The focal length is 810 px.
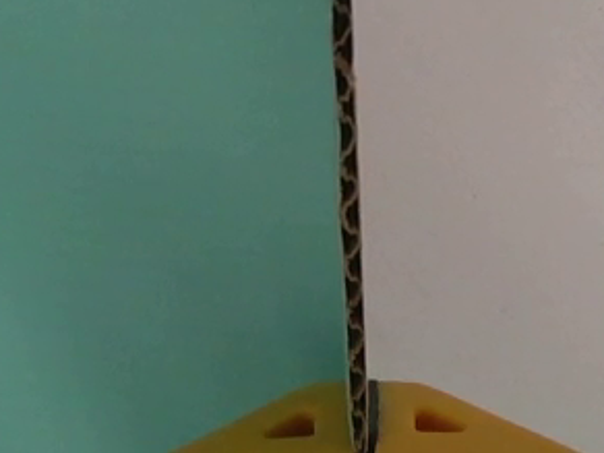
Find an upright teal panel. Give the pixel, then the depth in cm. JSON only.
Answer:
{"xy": [15, 44], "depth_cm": 15.9}

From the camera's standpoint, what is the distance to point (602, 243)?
22.1 centimetres

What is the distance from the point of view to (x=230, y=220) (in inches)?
6.57

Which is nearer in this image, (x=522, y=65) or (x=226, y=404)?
(x=226, y=404)

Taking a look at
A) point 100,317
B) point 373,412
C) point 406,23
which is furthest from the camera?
point 406,23

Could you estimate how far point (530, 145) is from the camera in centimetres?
21.7

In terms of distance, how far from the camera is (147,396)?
16.6 cm

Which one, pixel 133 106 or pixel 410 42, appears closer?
pixel 133 106

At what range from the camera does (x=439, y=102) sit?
210 millimetres

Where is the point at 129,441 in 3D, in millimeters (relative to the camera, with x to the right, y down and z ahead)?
(-33, 41, 166)

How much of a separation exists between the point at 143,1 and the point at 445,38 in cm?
8.5

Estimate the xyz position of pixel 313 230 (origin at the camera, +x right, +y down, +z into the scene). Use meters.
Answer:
(0.003, 0.001, 0.168)

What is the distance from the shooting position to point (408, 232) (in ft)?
0.675

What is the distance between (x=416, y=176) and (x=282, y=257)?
55 millimetres

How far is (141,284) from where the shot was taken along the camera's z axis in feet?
0.541

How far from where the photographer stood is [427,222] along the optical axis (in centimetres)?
20.7

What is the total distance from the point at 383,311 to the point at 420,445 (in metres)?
0.124

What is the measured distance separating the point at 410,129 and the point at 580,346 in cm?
7.5
